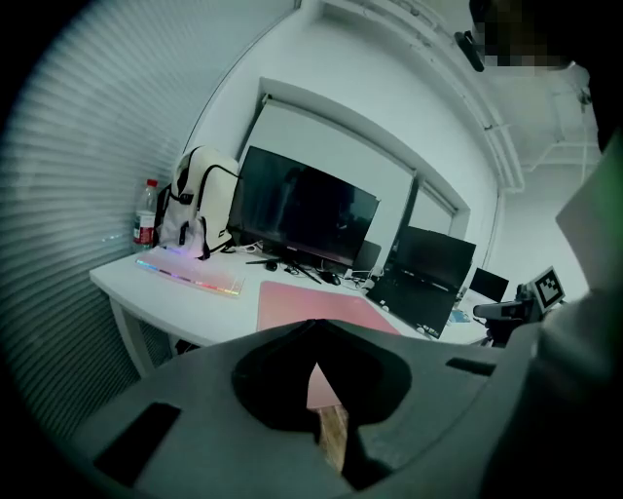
which one is more distant the spot at x=348, y=271 or the spot at x=268, y=262
Answer:
the spot at x=348, y=271
By what amount is the spot at x=207, y=209 deeper than the spot at x=188, y=267? Don't use digits.
Answer:
seven centimetres
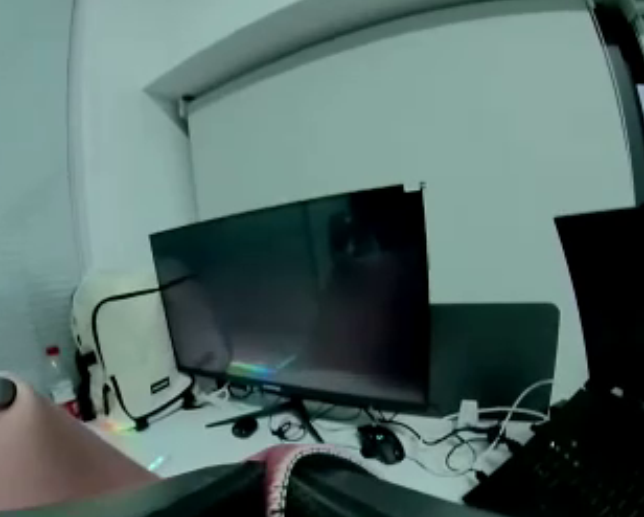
which one is more distant the spot at x=172, y=291 or the spot at x=287, y=82
Answer:
the spot at x=287, y=82
By what amount is the spot at x=95, y=381 deeper than the spot at x=502, y=444? Don't use digits.
Answer:
fourteen centimetres
